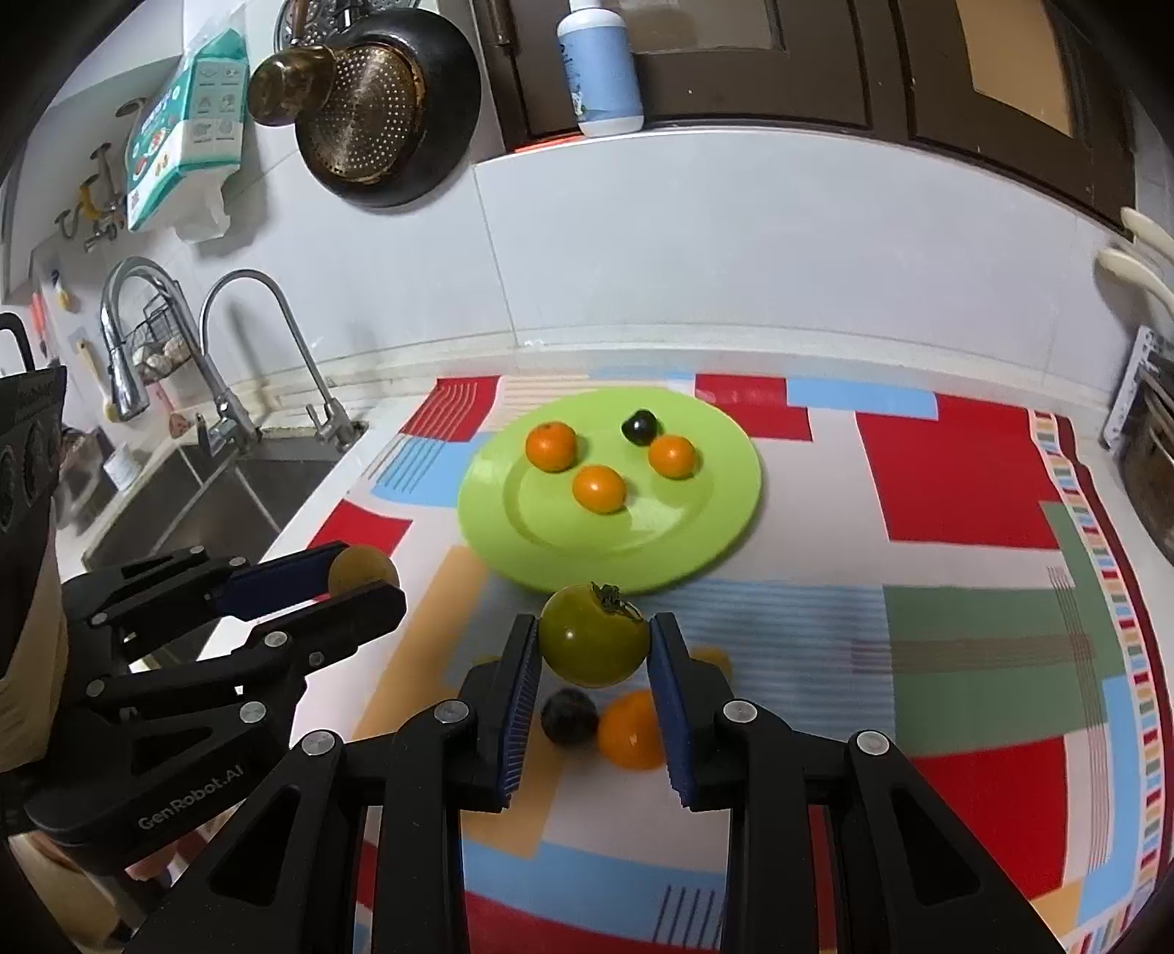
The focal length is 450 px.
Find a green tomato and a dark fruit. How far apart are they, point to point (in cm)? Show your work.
Green tomato: pixel (593, 636), depth ≈ 10.6 cm
Dark fruit: pixel (640, 427), depth ≈ 34.6 cm
Gap across the image ≈ 9.8 cm
Depth gap = 34.6 − 10.6 = 24.0 cm
Total distance = √(gap across the image² + depth gap²) = √(9.8² + 24.0²) = 25.9 cm
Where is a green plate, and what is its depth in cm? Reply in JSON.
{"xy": [689, 551], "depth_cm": 26.2}
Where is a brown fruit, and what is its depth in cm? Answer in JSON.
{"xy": [360, 568], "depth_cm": 14.6}
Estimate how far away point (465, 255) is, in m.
0.39
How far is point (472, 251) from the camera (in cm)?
38.7
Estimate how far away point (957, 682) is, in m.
0.18
